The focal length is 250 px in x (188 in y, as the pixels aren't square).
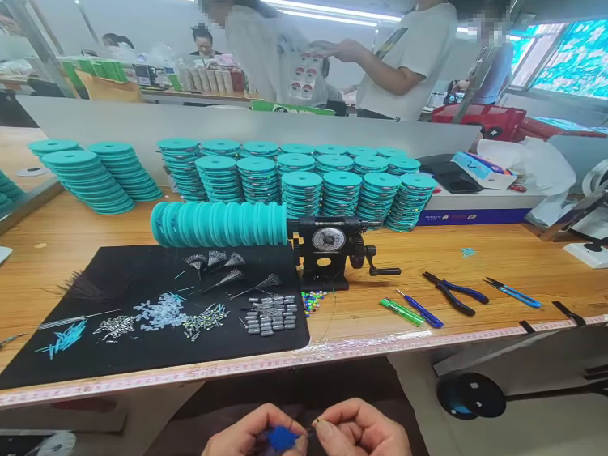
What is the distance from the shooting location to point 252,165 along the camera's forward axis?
0.563 metres

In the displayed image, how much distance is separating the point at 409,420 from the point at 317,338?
299 millimetres

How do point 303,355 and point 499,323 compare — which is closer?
point 303,355

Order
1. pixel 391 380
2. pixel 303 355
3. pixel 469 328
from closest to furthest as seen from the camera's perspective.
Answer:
1. pixel 303 355
2. pixel 469 328
3. pixel 391 380

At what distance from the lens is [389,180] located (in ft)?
1.771

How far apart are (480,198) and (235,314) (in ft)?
2.096

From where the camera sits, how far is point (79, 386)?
1.016ft

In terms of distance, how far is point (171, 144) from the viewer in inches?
23.35

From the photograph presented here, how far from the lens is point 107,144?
0.613 meters

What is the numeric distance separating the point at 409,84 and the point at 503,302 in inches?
43.63

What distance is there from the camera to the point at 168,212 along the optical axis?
0.335 m

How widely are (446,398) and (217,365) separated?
1.044 metres

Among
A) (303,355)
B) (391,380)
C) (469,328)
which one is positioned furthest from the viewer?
(391,380)

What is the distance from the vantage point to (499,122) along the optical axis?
3.096 ft

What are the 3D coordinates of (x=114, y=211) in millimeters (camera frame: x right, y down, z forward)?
(-434, -47, 652)

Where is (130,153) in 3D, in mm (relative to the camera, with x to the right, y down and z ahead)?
(-367, -207, 616)

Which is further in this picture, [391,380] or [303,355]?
[391,380]

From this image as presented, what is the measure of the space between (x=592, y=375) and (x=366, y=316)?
1.531 meters

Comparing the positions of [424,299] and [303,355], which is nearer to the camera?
[303,355]

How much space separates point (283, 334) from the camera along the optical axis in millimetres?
355

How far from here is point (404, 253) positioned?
1.763ft

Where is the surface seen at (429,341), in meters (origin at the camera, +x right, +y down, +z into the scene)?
(0.192, 0.230, 0.348)

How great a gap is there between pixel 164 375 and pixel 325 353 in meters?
0.205
